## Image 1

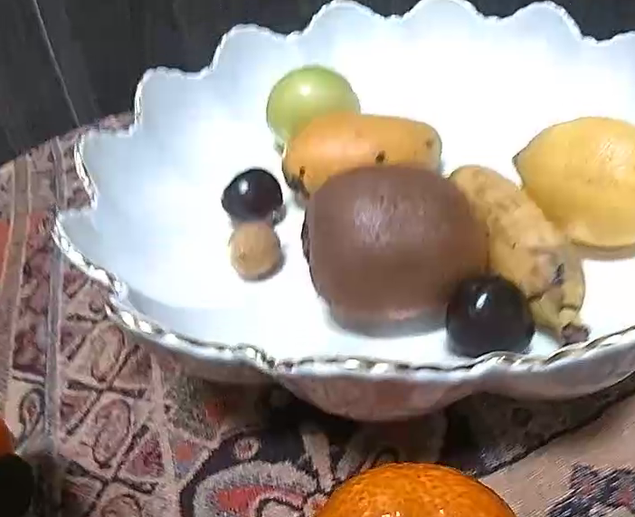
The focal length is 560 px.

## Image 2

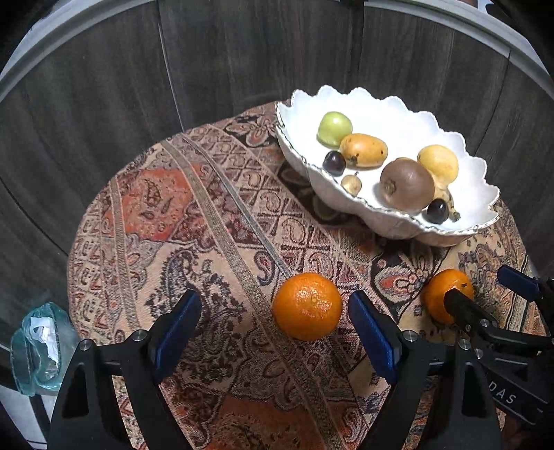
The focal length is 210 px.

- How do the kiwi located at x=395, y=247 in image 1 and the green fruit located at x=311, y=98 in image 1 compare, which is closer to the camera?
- The kiwi
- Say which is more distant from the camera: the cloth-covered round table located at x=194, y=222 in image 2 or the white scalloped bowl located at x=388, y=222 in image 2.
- The cloth-covered round table
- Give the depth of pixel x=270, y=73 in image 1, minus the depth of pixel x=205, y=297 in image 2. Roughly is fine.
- 153 mm
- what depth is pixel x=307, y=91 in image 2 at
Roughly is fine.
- ~432 mm
